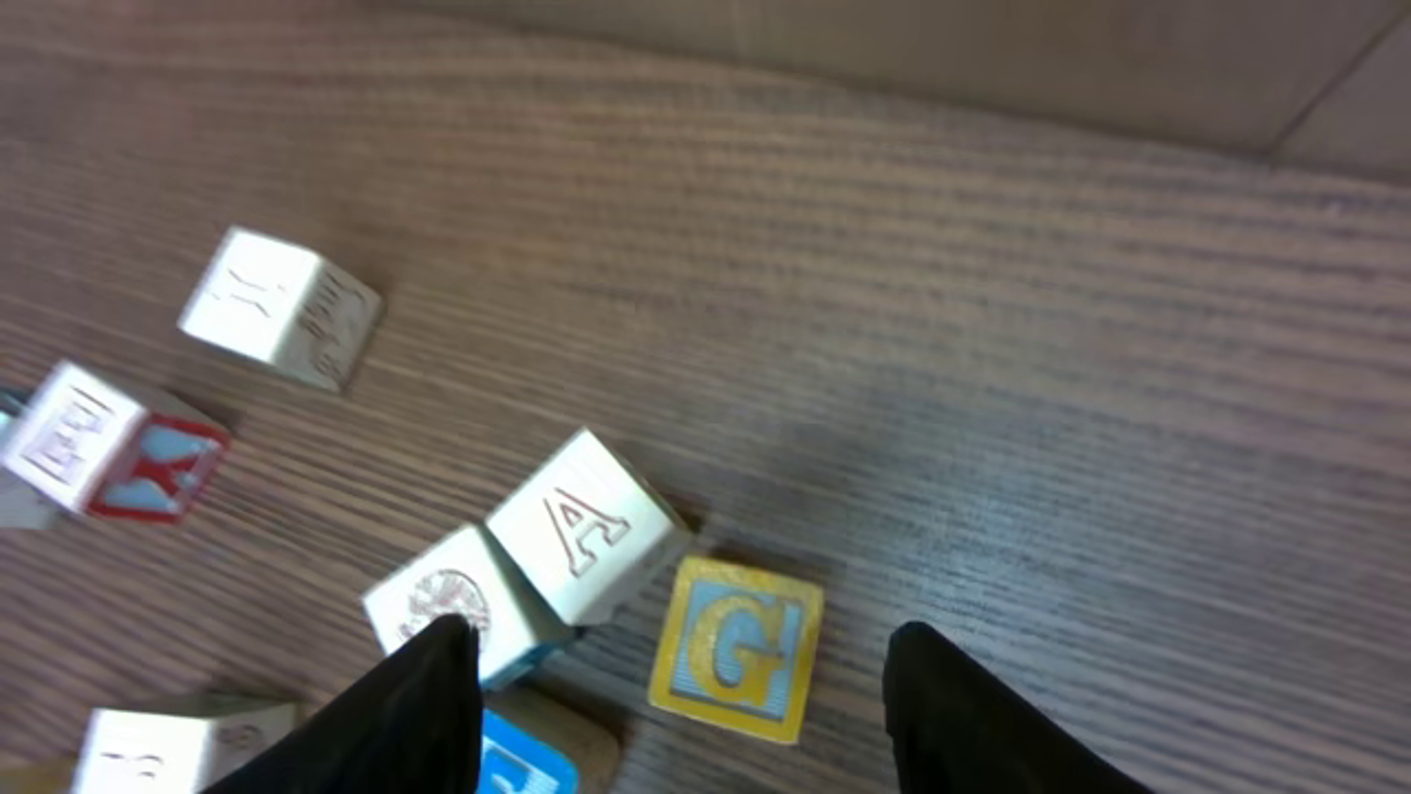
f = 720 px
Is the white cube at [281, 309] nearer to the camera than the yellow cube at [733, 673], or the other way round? the yellow cube
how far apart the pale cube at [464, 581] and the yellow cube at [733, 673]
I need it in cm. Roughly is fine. 6 centimeters
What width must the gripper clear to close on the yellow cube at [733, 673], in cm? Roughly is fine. 3 centimeters
